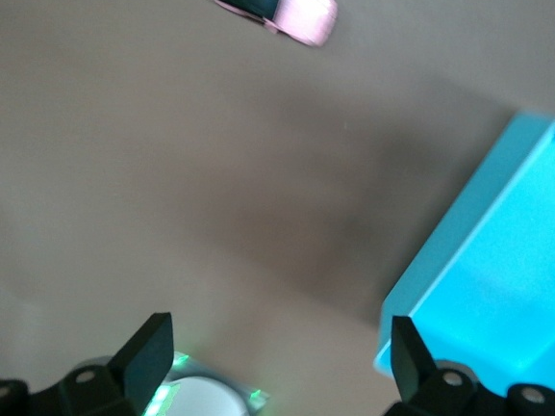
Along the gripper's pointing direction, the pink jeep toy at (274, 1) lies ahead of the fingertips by 9.8 inches.
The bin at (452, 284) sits 18.9 inches from the camera.
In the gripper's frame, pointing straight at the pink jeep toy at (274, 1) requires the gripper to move up.
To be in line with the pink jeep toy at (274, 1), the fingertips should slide 0.9 inches to the left.
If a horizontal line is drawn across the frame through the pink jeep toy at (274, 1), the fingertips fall below it.
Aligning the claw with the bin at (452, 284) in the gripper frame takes 7.8 inches to the right and 3.9 inches down.
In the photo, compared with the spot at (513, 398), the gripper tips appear higher.
